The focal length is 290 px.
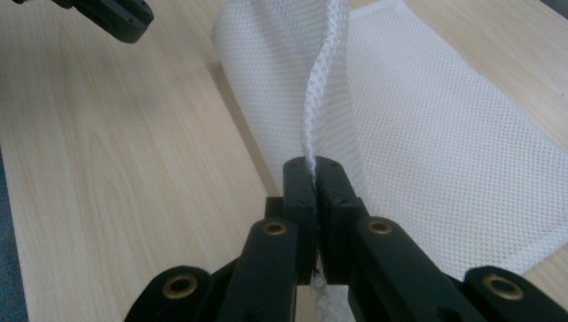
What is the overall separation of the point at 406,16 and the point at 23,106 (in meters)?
0.377

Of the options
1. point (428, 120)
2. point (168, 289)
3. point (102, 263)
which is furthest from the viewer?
point (428, 120)

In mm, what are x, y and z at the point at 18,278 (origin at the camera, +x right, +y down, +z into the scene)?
(-170, 75, 186)

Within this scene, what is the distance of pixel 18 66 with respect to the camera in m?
0.262

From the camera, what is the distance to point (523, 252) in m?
0.208

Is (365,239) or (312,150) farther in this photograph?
(312,150)

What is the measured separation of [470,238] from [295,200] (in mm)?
200

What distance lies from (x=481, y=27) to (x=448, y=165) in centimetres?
18.6

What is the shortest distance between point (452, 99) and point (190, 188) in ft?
0.796

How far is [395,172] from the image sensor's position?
236mm

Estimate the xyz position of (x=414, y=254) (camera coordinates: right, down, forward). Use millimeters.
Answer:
(27, 19, 60)

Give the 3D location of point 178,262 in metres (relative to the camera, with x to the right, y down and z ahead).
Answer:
(-0.072, 0.069, 0.198)

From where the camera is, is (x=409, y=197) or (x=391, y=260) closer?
(x=391, y=260)

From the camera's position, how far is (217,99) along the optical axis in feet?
0.863

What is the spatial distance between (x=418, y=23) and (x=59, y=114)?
1.173ft

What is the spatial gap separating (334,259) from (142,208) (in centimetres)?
17.9

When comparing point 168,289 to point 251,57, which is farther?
point 251,57

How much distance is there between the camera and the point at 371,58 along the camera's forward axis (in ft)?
0.951

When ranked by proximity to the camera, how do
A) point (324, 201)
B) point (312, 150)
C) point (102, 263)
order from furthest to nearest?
point (102, 263) > point (312, 150) > point (324, 201)

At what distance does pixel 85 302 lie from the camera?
0.182 meters

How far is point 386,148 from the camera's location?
9.68 inches

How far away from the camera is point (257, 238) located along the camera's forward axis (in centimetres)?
6.7

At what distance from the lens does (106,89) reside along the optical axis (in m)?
0.259
